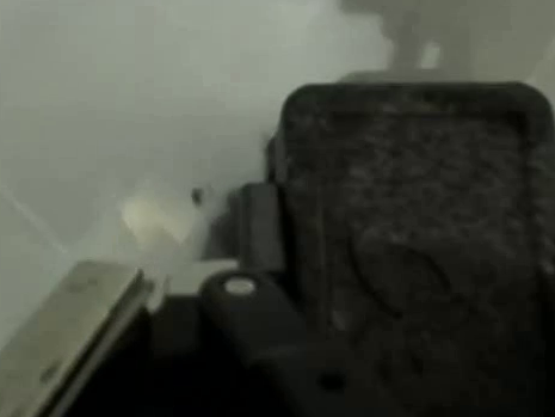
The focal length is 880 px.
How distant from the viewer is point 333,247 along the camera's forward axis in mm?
145

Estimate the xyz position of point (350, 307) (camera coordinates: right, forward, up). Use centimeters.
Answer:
(1.2, 14.1, -1.6)

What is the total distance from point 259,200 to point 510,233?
0.043 meters

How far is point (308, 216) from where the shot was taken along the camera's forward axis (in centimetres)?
14.7

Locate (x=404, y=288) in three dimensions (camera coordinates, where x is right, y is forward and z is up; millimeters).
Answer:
(20, 144, -13)

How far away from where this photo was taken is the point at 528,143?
0.513 ft

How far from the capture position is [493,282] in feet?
0.476

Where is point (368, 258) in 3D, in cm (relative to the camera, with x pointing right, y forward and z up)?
(1.5, 14.5, -0.8)

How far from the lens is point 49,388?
10.0 centimetres

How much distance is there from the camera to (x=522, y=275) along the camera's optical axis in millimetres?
146

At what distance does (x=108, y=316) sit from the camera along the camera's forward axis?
113mm

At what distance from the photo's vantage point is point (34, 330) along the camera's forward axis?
111 mm

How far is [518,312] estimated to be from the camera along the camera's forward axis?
0.143 metres
